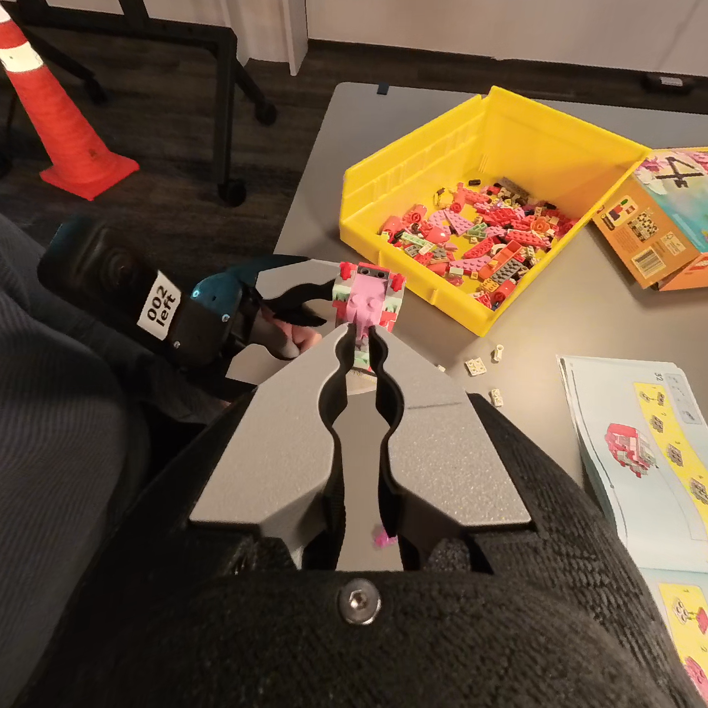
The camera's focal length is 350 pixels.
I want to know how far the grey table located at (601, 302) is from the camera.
~40.5 cm

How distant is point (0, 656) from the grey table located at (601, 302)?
~57.8 cm

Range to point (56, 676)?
~4.7 cm

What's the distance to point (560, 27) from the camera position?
~217.8 cm

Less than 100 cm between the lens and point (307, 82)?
No

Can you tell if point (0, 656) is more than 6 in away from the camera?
Yes

